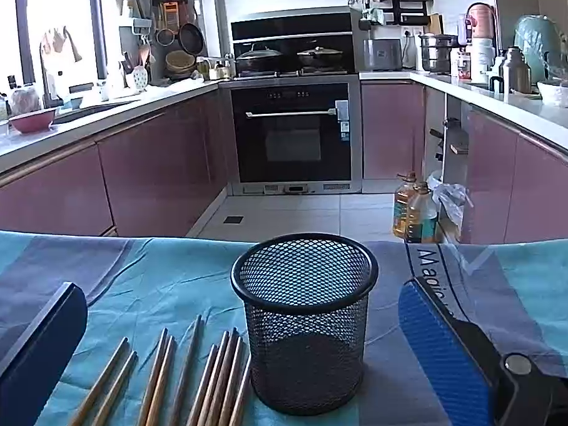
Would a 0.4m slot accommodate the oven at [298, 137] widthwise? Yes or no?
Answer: no
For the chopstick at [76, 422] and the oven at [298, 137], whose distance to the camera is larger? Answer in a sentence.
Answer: Given the chopstick at [76, 422] and the oven at [298, 137], the farther one from the lens is the oven.
